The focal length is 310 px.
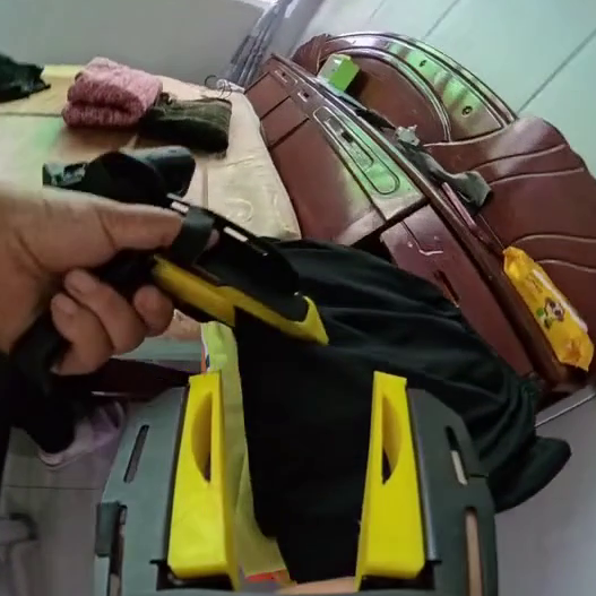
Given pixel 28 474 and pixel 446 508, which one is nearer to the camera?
pixel 446 508

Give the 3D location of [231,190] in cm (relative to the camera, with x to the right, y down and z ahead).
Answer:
(-19.1, -32.1, 91.2)

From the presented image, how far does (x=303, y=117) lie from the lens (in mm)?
1144

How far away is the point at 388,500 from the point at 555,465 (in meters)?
0.312

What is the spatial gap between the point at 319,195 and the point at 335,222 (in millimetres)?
140

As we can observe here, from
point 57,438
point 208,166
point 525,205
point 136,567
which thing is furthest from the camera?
point 208,166

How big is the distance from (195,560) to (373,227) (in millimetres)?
650

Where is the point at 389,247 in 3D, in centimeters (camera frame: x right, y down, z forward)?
(17.3, -10.2, 59.6)

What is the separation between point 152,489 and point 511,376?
38.7 cm

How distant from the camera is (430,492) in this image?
2.45 inches

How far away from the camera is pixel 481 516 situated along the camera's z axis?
5.5 cm

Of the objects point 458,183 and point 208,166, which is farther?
point 208,166

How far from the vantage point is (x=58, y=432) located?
0.742 m

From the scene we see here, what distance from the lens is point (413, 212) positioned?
59.4 centimetres

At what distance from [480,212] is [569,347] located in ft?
1.249

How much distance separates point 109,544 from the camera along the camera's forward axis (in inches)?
1.91

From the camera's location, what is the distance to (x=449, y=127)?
0.770 meters

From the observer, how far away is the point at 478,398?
0.276m

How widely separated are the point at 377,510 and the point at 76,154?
114.3 centimetres

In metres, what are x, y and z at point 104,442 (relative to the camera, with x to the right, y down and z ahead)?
(-0.681, 0.459, 0.885)

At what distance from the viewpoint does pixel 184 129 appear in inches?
41.92

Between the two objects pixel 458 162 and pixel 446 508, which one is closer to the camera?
pixel 446 508

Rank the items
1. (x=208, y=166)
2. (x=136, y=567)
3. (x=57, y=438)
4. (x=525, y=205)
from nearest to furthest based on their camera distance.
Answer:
1. (x=136, y=567)
2. (x=525, y=205)
3. (x=57, y=438)
4. (x=208, y=166)
